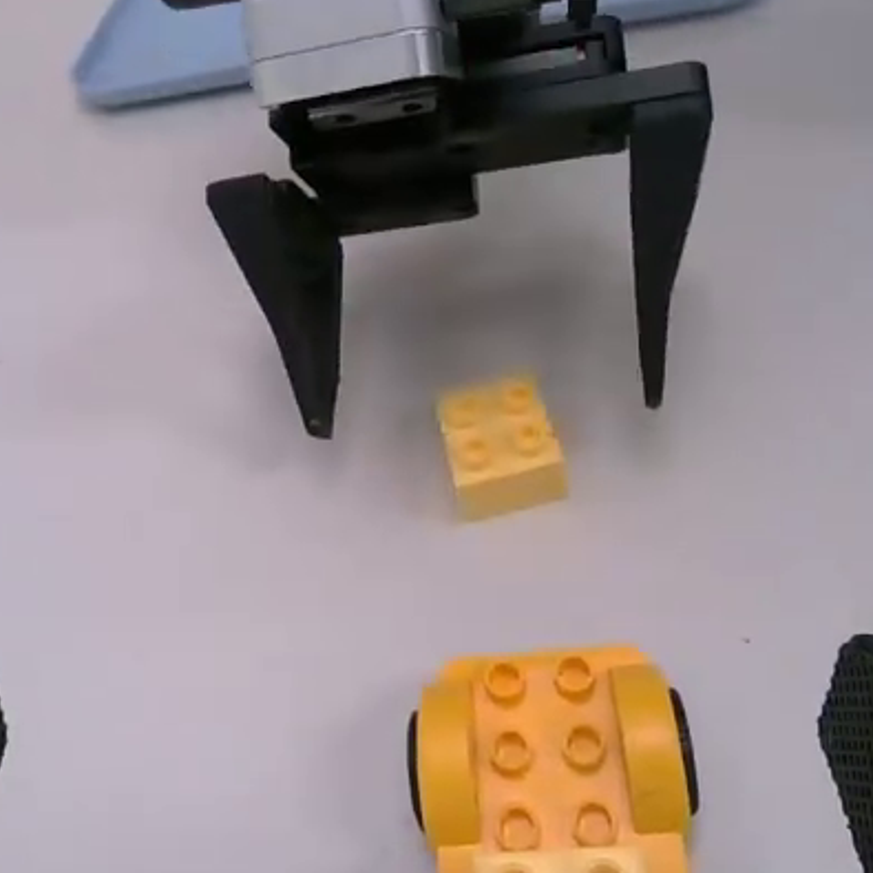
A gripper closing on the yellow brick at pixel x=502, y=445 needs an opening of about 31 millimetres.
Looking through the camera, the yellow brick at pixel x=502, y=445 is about 251 millimetres away.
